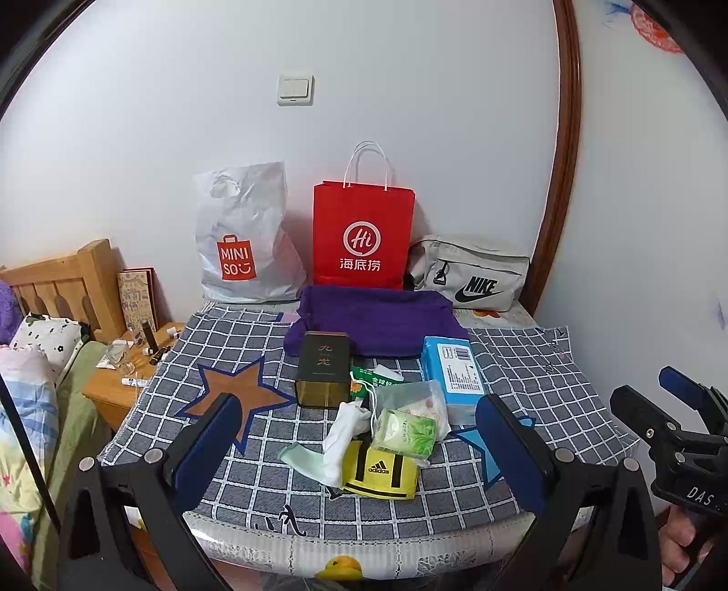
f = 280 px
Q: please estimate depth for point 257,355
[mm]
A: 500 mm
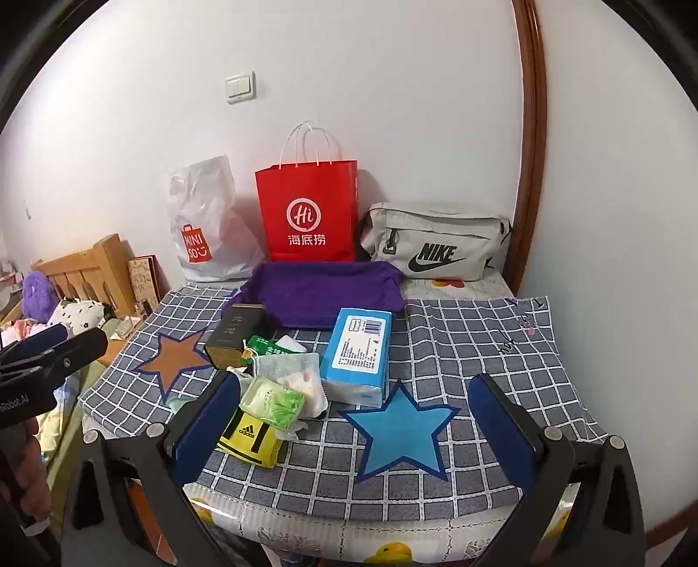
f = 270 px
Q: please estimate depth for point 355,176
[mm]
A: 626 mm
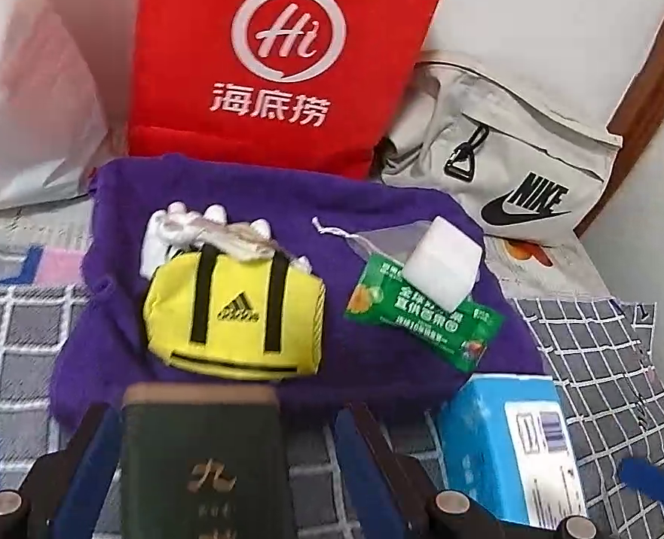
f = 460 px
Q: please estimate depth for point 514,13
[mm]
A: 481 mm
